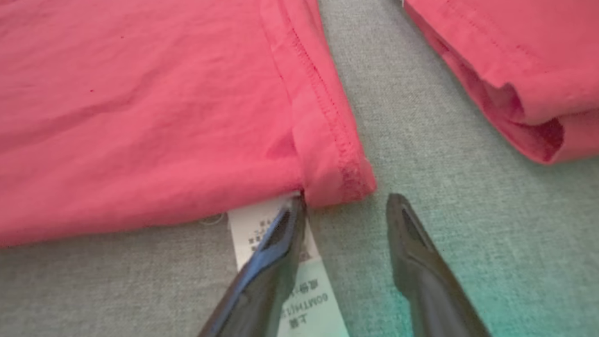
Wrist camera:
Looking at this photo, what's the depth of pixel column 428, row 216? 103 millimeters
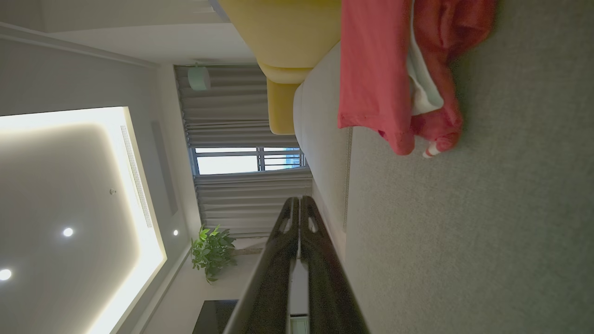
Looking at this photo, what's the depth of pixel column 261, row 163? 3946 millimeters
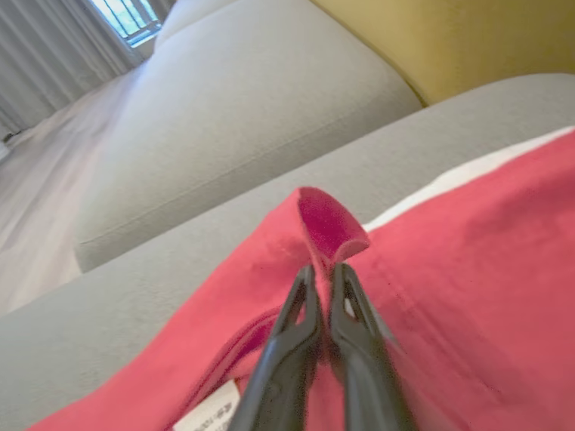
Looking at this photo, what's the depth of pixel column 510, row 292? 142 millimeters
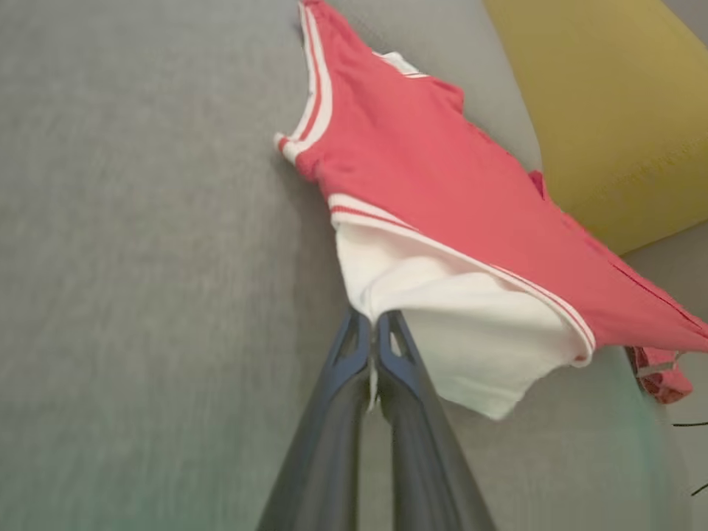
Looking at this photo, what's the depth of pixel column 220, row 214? 153 millimeters
